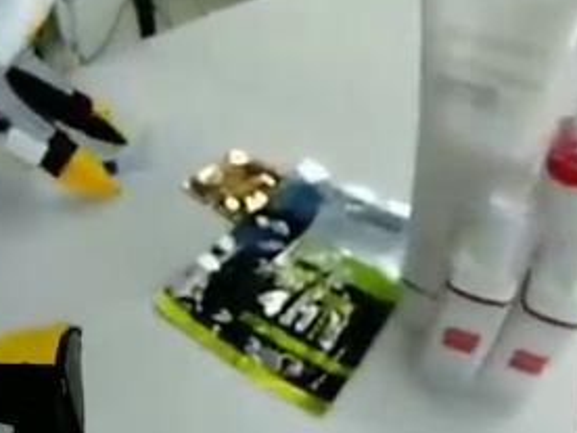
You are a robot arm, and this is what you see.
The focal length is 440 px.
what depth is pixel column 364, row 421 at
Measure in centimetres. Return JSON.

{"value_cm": 19.5}

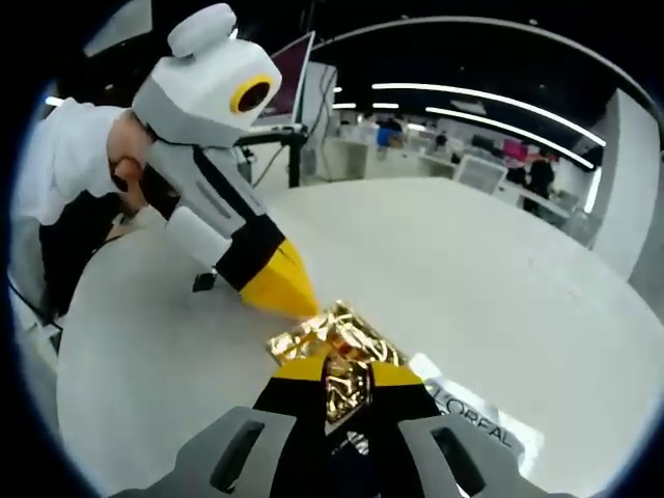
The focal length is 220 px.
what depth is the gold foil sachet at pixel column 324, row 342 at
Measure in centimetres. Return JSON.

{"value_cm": 13.2}

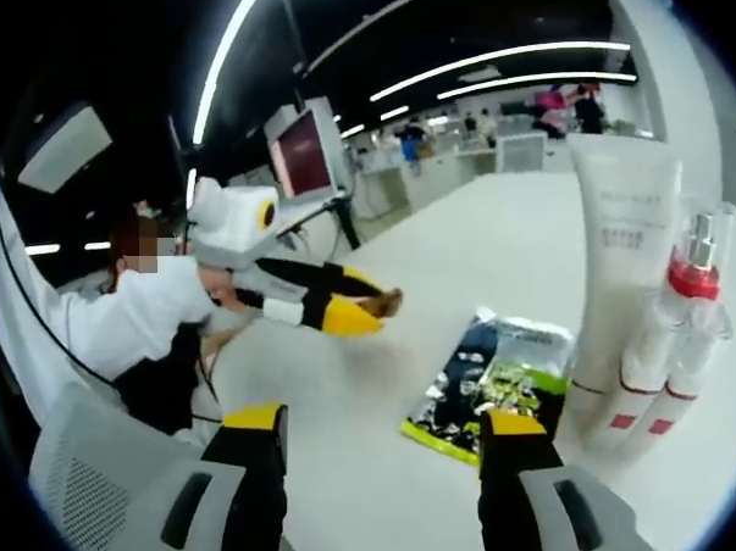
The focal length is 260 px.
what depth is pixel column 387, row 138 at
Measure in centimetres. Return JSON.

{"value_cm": 421.0}

